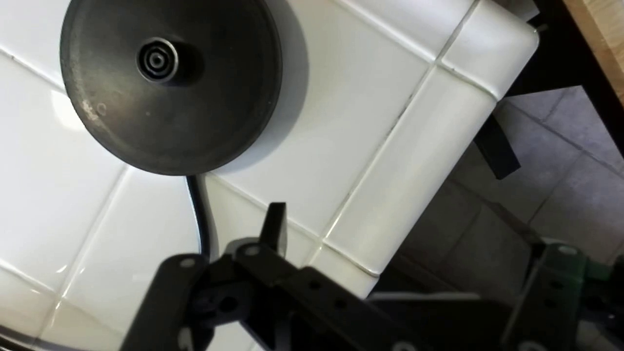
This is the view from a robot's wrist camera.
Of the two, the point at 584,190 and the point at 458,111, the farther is the point at 584,190.
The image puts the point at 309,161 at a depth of 26.7 cm.
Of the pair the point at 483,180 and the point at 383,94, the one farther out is the point at 483,180.
